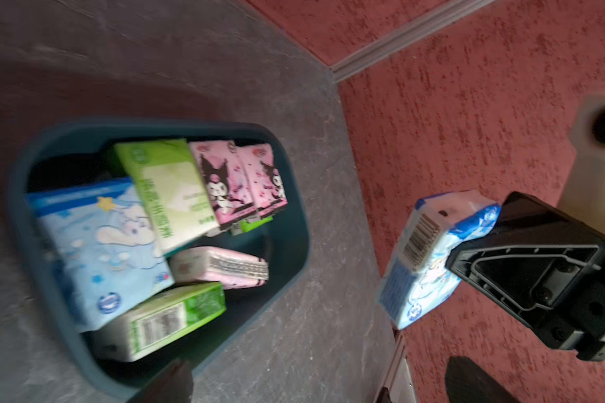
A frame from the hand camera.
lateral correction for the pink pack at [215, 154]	left
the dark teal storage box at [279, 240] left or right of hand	left
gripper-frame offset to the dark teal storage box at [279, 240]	5.3 cm left / 9.5 cm down / 24.3 cm forward
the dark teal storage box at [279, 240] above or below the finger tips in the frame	above
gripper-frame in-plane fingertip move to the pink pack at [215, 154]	9.2 cm left / 2.9 cm up
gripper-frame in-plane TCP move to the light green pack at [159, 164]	11.5 cm left / 3.4 cm up
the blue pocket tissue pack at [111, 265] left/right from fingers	11.8 cm left
